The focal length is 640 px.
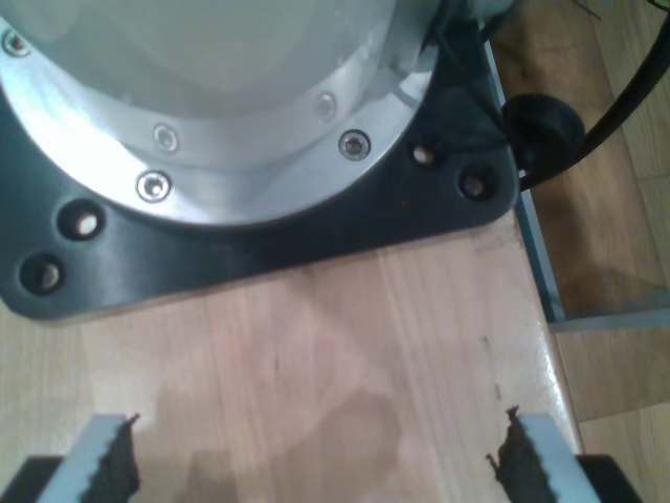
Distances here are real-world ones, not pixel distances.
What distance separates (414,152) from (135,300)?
0.279 ft

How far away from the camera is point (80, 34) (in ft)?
0.263

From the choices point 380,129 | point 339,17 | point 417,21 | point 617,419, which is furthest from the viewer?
point 617,419

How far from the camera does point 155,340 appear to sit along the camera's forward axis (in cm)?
17.8

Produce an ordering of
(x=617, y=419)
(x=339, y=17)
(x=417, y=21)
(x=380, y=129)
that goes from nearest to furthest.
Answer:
(x=339, y=17) < (x=417, y=21) < (x=380, y=129) < (x=617, y=419)

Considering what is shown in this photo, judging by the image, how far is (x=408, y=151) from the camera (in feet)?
0.549

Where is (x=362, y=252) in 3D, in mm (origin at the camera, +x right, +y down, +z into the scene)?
(8, -1, 185)

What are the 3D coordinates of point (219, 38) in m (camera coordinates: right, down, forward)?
(-0.015, -0.028, 0.082)

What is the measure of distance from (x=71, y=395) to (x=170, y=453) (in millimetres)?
31

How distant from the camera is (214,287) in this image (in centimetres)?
18.1

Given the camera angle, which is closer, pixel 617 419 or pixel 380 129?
pixel 380 129

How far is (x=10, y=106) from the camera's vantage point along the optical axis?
16.8 cm

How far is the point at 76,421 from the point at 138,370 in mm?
21

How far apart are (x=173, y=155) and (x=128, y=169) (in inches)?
1.39

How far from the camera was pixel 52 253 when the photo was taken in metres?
0.174

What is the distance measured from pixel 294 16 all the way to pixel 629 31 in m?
1.084

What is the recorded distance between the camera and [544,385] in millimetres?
184

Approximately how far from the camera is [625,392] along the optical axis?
0.960m

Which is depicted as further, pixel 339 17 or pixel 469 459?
pixel 469 459

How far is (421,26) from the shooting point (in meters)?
0.133

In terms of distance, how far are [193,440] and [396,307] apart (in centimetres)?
6.7

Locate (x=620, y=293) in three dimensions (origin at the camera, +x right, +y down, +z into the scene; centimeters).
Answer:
(40.8, 5.4, 92.4)

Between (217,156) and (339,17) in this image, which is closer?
(339,17)
